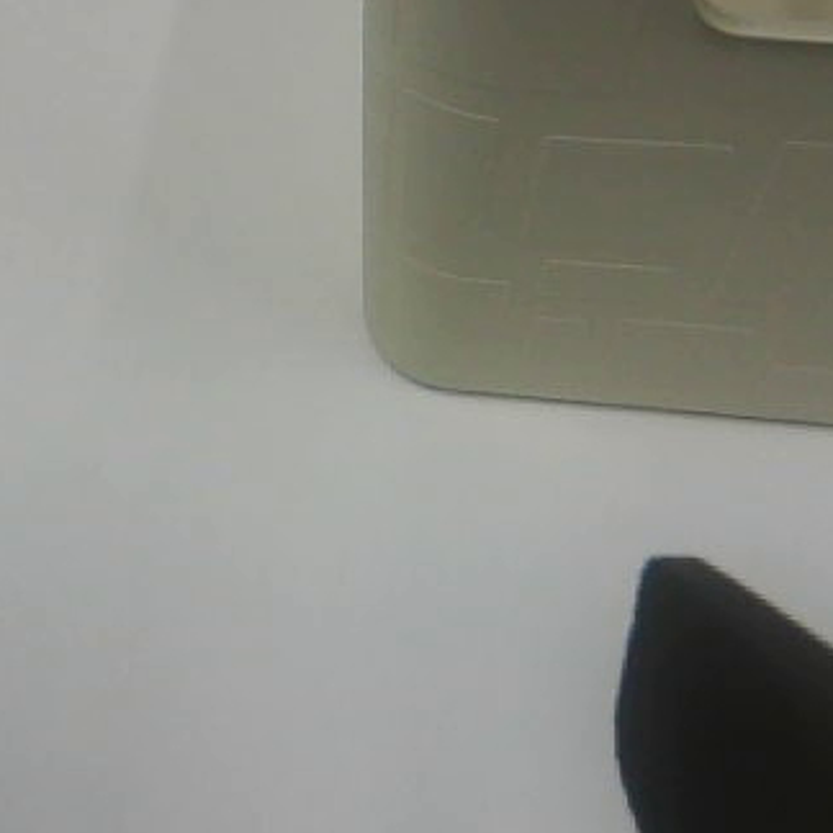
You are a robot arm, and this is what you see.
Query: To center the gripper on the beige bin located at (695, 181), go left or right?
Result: right
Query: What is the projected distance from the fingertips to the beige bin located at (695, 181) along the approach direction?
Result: ~8.8 in
